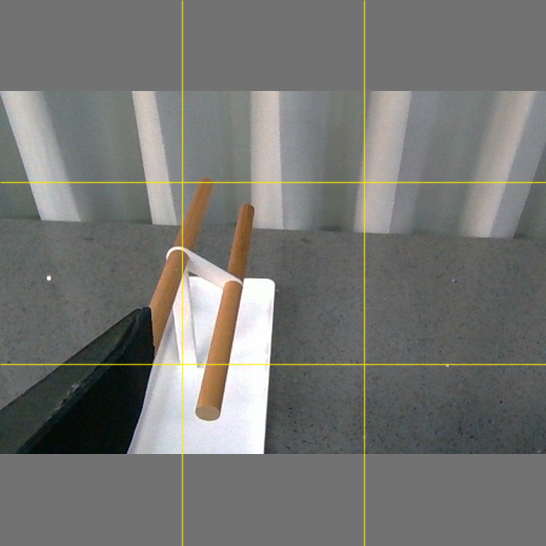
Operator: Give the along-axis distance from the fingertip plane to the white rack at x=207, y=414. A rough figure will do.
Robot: Still 5 inches.
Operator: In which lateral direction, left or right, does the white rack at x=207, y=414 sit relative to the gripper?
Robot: I'd say left.
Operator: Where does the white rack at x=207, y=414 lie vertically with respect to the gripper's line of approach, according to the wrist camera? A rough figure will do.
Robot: Shift 7 inches down to line up.
